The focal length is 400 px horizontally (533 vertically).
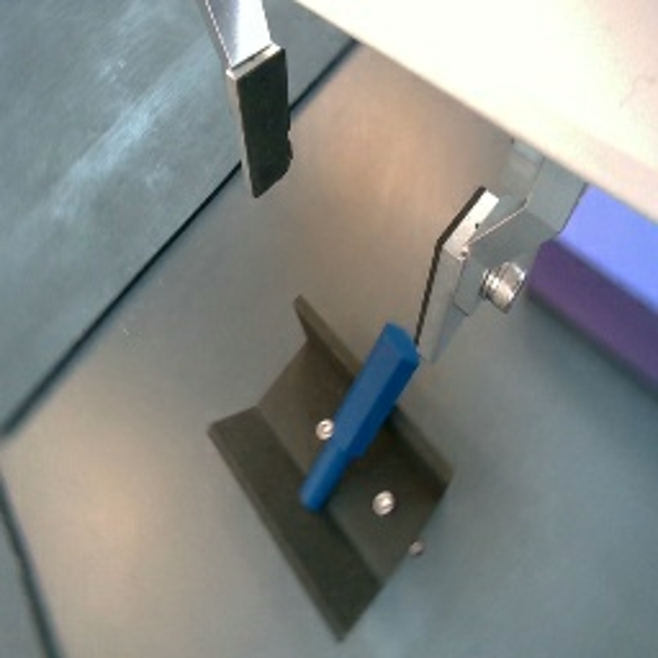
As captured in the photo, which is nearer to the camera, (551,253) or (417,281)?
(551,253)

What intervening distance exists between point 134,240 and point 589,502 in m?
0.36

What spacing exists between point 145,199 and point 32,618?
0.24m

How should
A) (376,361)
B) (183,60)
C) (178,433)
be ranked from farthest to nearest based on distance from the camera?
1. (183,60)
2. (178,433)
3. (376,361)

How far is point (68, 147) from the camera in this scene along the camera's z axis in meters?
0.32

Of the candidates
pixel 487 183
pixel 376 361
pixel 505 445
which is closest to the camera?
pixel 376 361

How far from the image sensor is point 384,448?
0.26 meters

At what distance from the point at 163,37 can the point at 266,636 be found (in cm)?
35.0

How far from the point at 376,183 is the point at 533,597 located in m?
0.24

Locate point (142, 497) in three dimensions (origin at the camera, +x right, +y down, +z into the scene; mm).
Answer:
(-127, 90, 282)

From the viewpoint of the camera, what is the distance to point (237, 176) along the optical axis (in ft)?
1.20

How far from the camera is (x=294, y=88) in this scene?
374 millimetres

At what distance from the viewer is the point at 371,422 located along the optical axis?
0.21 meters

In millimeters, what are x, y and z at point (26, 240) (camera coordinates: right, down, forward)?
(-232, -52, 312)

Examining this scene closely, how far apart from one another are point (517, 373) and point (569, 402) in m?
0.03

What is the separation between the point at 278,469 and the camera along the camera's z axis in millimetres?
251

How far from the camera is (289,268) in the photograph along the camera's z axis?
0.32 meters

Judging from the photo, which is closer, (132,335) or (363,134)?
(132,335)

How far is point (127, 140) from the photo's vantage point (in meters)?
0.33

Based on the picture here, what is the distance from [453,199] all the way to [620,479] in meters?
0.18

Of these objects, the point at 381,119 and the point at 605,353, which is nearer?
the point at 605,353

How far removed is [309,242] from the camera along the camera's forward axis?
32.7 cm

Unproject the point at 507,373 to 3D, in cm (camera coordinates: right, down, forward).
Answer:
(12.2, 2.2, 26.3)
